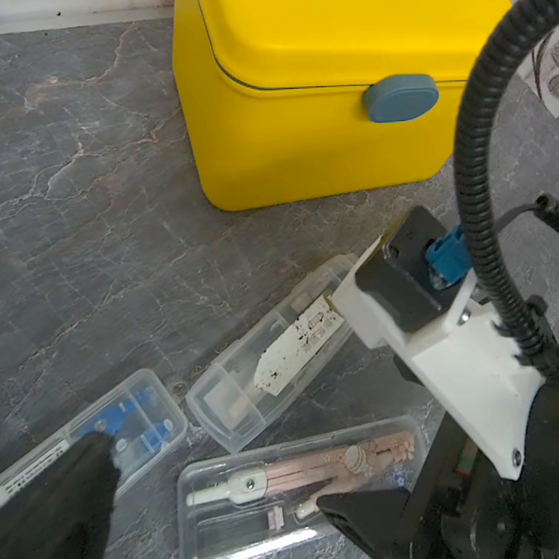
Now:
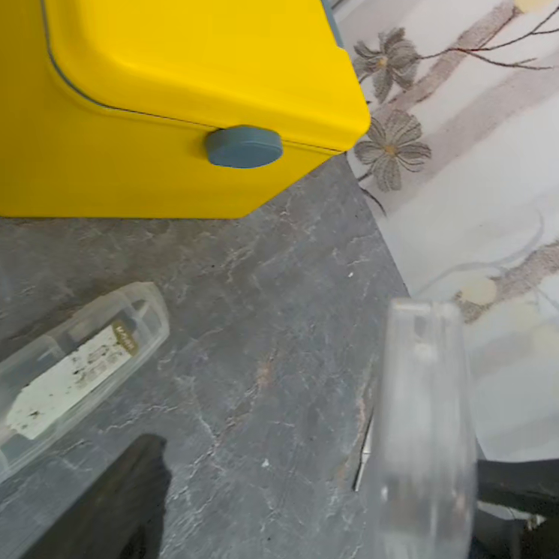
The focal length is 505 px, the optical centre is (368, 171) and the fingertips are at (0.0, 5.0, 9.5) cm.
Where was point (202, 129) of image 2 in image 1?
[357, 90]
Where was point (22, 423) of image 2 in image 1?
[266, 382]
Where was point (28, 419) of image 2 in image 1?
[270, 378]
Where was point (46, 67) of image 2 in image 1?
[217, 71]
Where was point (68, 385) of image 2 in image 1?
[296, 348]
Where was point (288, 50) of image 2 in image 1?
out of view
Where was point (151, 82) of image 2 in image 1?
[298, 56]
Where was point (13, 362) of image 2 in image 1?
[253, 332]
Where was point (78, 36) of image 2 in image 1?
[229, 36]
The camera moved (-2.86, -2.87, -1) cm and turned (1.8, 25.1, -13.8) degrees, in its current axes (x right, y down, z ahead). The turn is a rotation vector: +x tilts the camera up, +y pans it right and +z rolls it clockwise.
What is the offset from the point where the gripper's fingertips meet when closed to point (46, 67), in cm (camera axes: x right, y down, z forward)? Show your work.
Same point in image 1: (217, 71)
Lens distortion: small
With the camera's turn undone = (217, 71) rotated by (-1.8, -25.1, 13.8) degrees = (-38, -9)
Disparity in x = -38 - 46 = -84 px
Pixels from centre = -38 - 368 = -406 px
Depth = (focal length * move right - pixels from centre * move ahead) / disparity = (505 * (-2.86) - (-406) * (-1)) / (-84) = (-1444.3 - 406) / (-84) = -1850.3 / (-84) = 22.0 cm
Right of the camera ≈ -14.1 cm
Down from the camera ≈ -4.3 cm
From the fingertips = (right, down, depth) - fingertips = (-14.1, -4.3, 22.0) - (0.0, 5.0, 9.5) = (-14.1, -9.3, 12.5) cm
Between the fingers? no
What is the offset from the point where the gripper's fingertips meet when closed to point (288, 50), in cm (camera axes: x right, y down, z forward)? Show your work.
Same point in image 1: out of view, so can't triangulate
Depth by eye ≈ 31.2 cm
Right of the camera ≈ -4.9 cm
Down from the camera ≈ -7.0 cm
From the fingertips = (right, down, depth) - fingertips = (-4.9, -7.0, 31.2) - (0.0, 5.0, 9.5) = (-4.9, -12.0, 21.7) cm
Between the fingers? no
